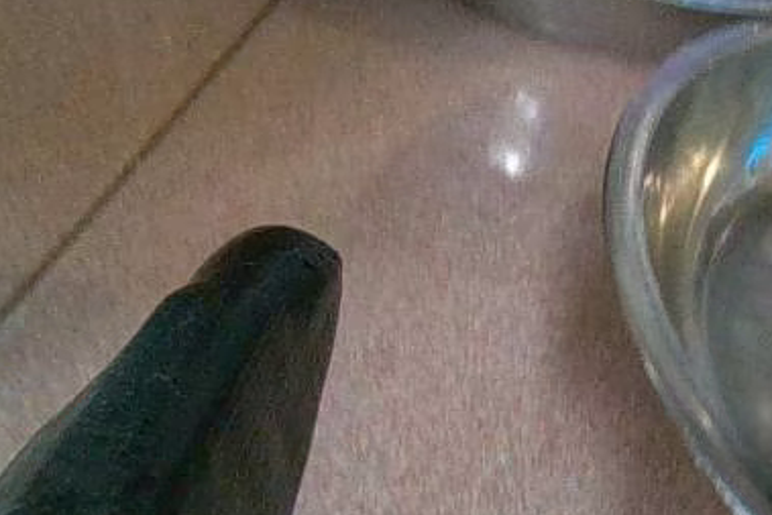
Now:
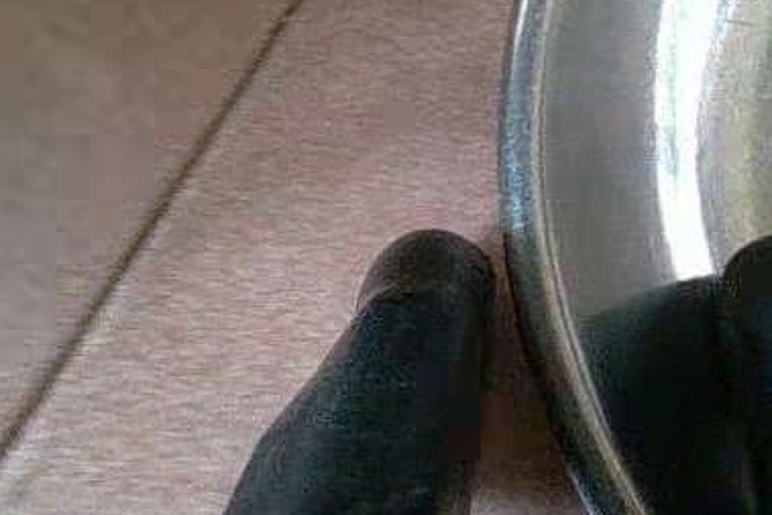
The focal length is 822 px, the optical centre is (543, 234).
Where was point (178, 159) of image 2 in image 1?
[14, 285]
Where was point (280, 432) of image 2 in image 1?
on the gripper
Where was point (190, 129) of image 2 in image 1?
[30, 257]
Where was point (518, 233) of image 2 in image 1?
moved
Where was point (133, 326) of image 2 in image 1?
out of view
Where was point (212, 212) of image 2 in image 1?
[39, 334]
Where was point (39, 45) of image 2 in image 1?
out of view
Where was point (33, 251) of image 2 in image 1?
out of view
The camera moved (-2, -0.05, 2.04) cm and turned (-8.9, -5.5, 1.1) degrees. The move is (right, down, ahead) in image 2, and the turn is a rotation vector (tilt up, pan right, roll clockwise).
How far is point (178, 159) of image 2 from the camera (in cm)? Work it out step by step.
Match in image 1: (14, 285)
Lens distortion: small
Without the rotation = (14, 285) rotated by (8.9, 5.5, -1.1) degrees = (119, 167)
Disparity in x = 119 - 178 = -59 px
Pixels from centre = 119 - 543 = -424 px
Depth = (focal length · move right - pixels from centre · move ahead) / disparity = (822 · (-2) - (-424) · 2.04) / (-59) = (-1644 - (-864.96)) / (-59) = -779.04 / (-59) = 13.2 cm
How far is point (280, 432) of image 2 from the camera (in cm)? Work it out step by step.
Match in image 1: it moves with the camera, so can't triangulate
Estimated depth ≈ 7.1 cm
